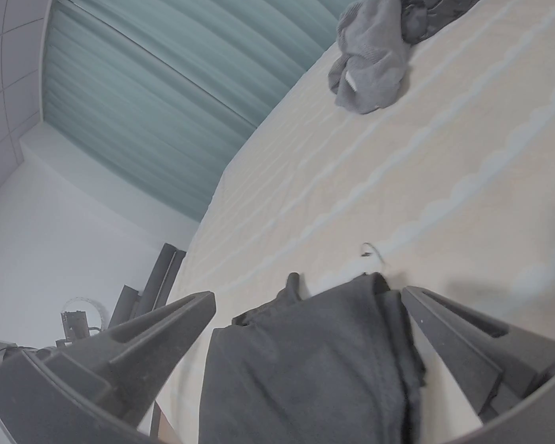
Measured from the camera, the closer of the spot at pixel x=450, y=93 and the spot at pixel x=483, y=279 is the spot at pixel x=483, y=279.
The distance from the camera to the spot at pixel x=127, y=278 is 84.2 inches.
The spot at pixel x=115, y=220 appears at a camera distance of 85.3 inches.
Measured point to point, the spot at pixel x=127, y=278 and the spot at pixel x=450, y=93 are 114.1 inches apart.
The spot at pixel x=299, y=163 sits 14.8 inches from the camera.
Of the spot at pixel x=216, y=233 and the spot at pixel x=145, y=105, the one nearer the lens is the spot at pixel x=216, y=233.
